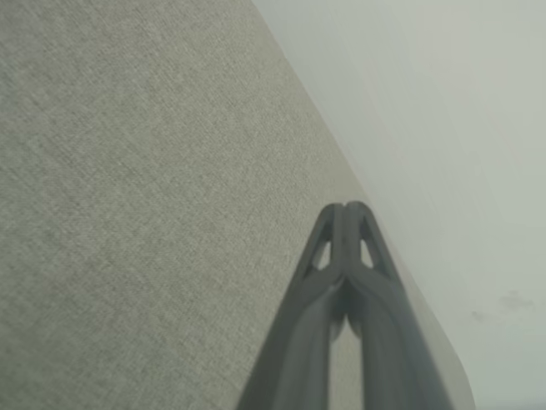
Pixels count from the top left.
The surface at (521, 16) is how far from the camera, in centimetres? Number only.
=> 49.0
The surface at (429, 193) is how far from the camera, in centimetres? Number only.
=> 71.5
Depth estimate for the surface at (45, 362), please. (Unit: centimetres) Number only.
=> 16.0
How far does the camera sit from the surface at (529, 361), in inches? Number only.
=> 36.5
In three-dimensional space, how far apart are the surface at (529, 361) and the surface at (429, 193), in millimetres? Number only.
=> 587
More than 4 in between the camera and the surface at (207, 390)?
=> Yes
